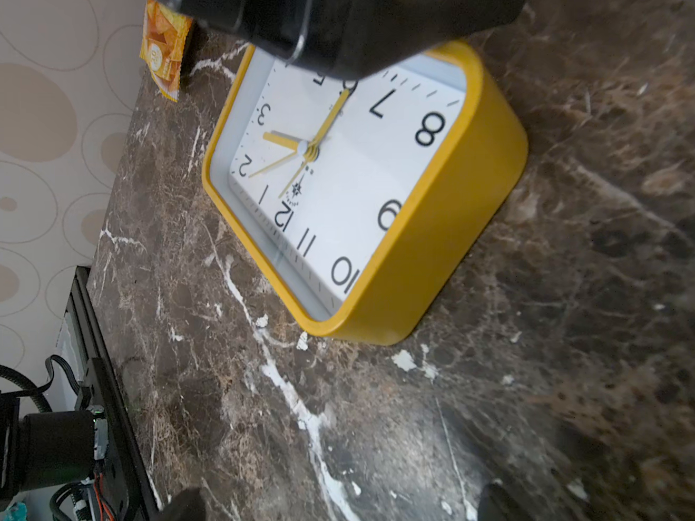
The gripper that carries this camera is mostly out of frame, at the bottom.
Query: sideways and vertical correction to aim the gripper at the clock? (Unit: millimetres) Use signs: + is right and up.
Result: (8, 65)
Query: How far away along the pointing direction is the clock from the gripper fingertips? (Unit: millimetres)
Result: 96
